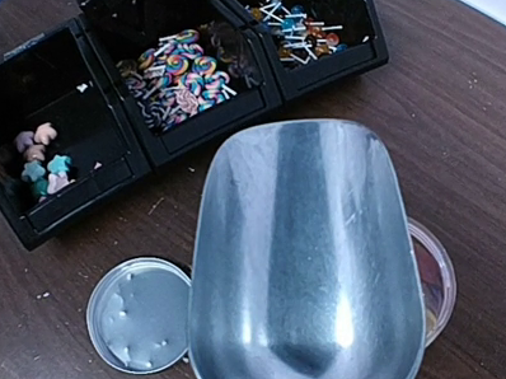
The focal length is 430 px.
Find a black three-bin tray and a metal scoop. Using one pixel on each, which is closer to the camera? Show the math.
Black three-bin tray: pixel (69, 79), depth ≈ 37.2 cm
Metal scoop: pixel (305, 309), depth ≈ 12.0 cm
Depths: 12.0 < 37.2
Closer: metal scoop
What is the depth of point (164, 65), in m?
0.39
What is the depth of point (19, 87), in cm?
33.8
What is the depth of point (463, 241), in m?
0.34
